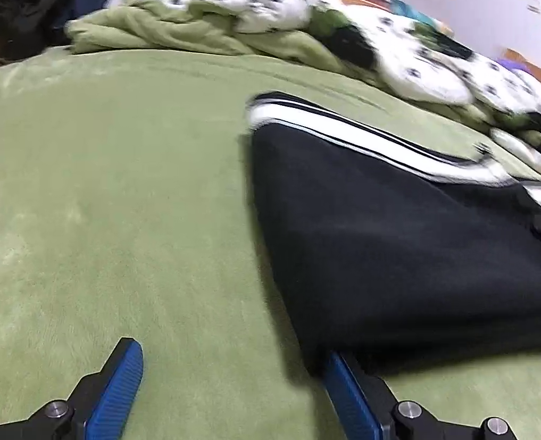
In terms of distance from the camera, by what margin does the spot at (16, 79) exceed the spot at (25, 196) (cm)? Answer in a sentence. -> Behind the spot at (25, 196), at a greater camera distance, sits the spot at (16, 79), by 24.3 cm.
what is distance between the spot at (439, 173) and the spot at (130, 174)
[cm] Answer in a sentence. -> The distance of the spot at (439, 173) from the spot at (130, 174) is about 26.0 cm.
In three-dimensional space, how far apart are the spot at (16, 79) and the spot at (63, 379) (cm)? Answer in a sentence. -> The distance of the spot at (16, 79) from the spot at (63, 379) is about 58.4 cm.
By how much does the camera's distance to the spot at (155, 97) exceed its distance to the spot at (439, 173) (cm)? Answer in a sentence. -> The front-to-back separation from the spot at (439, 173) back to the spot at (155, 97) is 8.2 cm.
Compared with the spot at (63, 379), is the spot at (130, 174) farther from the camera? -> yes
Give me the range from the camera to the spot at (126, 345). [cm] Answer in a sentence. -> In camera coordinates, the spot at (126, 345) has a depth of 9.6 cm.
Taking depth into account, what's the distance between the spot at (155, 97) and the spot at (126, 345) (cm)? Answer in a sentence. -> A straight line from the spot at (155, 97) to the spot at (126, 345) would be 33.3 cm long.
